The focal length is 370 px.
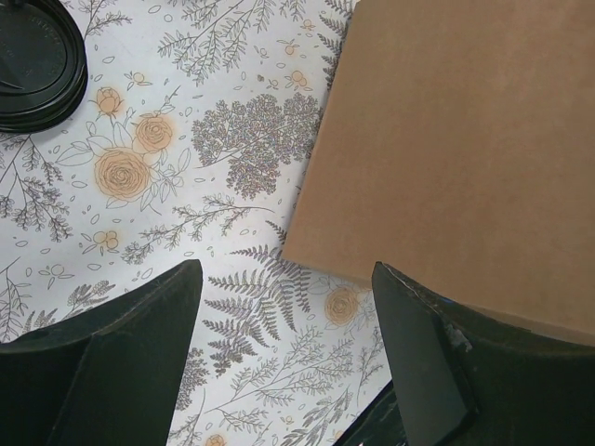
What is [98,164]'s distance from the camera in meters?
0.275

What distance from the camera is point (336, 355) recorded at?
37.3 centimetres

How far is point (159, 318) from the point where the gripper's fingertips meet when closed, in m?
0.059

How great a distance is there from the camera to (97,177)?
0.275m

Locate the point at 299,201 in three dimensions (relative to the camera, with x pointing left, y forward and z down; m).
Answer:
(-0.008, 0.300, -0.021)

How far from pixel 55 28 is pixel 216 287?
0.218 metres

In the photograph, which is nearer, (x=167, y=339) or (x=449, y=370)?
(x=449, y=370)

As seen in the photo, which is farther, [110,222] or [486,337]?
[110,222]

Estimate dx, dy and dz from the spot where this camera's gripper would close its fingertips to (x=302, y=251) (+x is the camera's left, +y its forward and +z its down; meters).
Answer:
(-0.011, 0.135, 0.001)

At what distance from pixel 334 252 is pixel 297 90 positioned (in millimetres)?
170

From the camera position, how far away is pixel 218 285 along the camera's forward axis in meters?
0.318

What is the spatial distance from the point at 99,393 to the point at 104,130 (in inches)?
9.91

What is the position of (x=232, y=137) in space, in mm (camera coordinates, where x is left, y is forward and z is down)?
(50, 317, -78)

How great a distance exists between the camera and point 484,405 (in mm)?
65

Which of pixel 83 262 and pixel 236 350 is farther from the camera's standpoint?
pixel 236 350

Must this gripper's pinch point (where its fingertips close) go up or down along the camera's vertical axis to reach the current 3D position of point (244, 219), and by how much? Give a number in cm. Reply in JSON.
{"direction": "up", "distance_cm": 2.4}

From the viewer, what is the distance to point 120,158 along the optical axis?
0.281 meters

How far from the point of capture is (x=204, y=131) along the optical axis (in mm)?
307

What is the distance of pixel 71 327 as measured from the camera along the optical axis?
0.263ft

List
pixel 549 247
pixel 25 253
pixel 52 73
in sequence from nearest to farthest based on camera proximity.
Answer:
pixel 549 247 < pixel 52 73 < pixel 25 253

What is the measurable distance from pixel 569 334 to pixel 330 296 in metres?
0.241

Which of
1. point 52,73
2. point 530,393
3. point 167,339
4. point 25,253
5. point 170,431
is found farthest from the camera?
point 170,431

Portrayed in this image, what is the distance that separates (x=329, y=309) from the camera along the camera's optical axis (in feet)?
1.205

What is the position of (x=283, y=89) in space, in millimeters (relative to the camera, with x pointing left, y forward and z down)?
(7, 335, -126)

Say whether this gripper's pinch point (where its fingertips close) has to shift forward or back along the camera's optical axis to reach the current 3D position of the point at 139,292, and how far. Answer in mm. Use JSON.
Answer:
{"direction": "back", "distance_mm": 44}

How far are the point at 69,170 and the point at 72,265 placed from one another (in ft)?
0.231

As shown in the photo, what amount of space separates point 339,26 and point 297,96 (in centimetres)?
8.7
